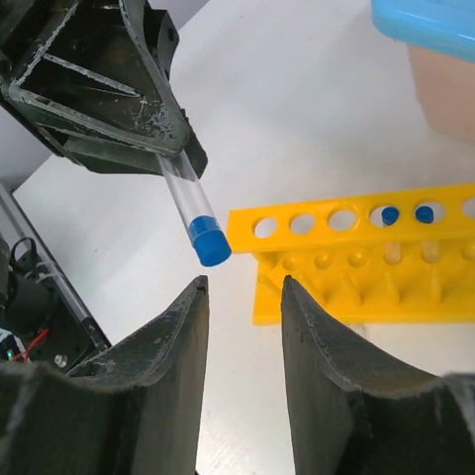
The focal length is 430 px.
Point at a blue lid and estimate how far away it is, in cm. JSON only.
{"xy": [210, 242], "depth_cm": 15.4}
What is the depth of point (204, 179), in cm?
52.8
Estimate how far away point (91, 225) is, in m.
0.570
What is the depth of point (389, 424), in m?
0.046
